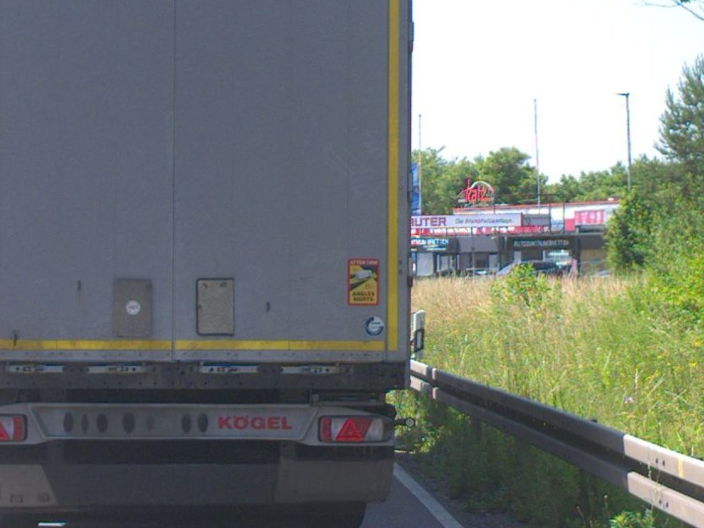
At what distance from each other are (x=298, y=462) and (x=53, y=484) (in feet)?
5.44

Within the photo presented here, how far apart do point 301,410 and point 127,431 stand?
2.55 metres

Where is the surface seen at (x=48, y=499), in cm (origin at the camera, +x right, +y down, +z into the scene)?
(-159, 123, 1520)

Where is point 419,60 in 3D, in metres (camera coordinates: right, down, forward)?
(0.35, -1.06, 15.26)

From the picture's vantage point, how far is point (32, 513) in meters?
15.2

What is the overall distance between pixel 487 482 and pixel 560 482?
168cm

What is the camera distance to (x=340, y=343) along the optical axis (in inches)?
601

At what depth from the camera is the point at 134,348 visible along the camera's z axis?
15.1 meters

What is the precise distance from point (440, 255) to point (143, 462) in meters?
2.09

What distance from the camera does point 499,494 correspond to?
850 inches

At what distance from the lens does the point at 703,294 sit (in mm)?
40088

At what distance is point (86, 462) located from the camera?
15656mm

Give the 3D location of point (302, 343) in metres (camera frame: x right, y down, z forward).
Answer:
(-0.26, 0.41, 15.20)

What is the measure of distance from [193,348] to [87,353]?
0.55 m

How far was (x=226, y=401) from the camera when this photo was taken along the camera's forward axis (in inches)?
732

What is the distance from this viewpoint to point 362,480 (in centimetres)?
1530

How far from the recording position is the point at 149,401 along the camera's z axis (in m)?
18.7
